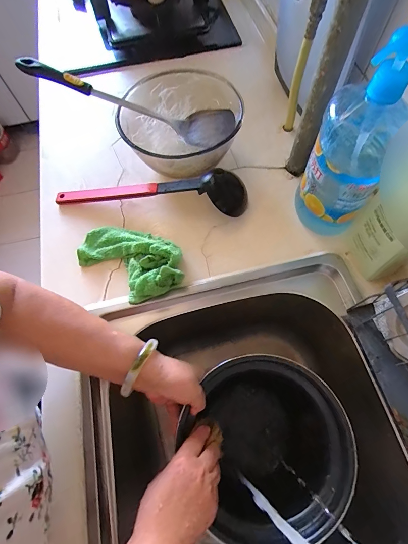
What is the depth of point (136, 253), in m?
0.430
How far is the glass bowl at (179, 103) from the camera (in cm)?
51.8
